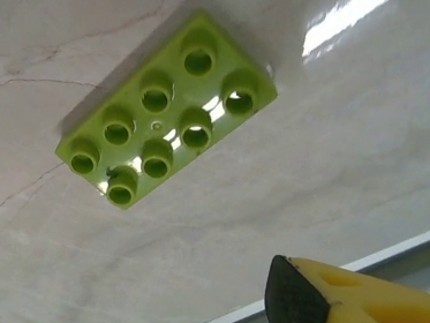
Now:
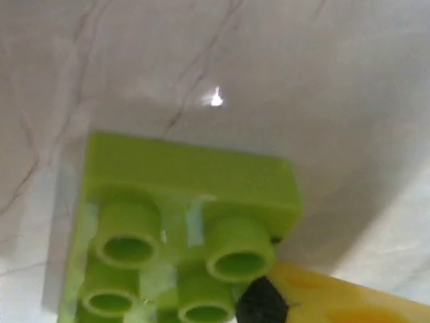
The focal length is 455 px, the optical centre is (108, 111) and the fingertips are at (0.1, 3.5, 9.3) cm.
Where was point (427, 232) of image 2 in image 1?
[304, 171]
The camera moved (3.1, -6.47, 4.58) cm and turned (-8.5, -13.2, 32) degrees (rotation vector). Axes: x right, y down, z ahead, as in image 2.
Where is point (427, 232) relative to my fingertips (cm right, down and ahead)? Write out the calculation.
In image 1: (304, 171)
Lens distortion: small
Without the rotation = (304, 171) rotated by (8.5, 13.2, -32) degrees = (425, -52)
Disparity in y = -52 - 232 = -284 px
Pixels from centre = -52 - 111 = -163 px
Depth = (focal length * move down - pixels from centre * move ahead) / disparity = (455 * (-6.47) - (-163) * 4.58) / (-284) = (-2943.85 - (-746.54)) / (-284) = -2197.31 / (-284) = 7.7 cm
Right of the camera = (x - centre x) * depth / focal length = (427 - 108) * 7.7 / 455 = 5.4 cm
Down from the camera = (y - centre y) * depth / focal length = (232 - 111) * 7.7 / 455 = 2.0 cm
Offset = (right, down, depth) - fingertips = (5.4, 2.0, 7.7) - (0.1, 3.5, 9.3) = (5.3, -1.5, -1.6) cm
Between the fingers? no
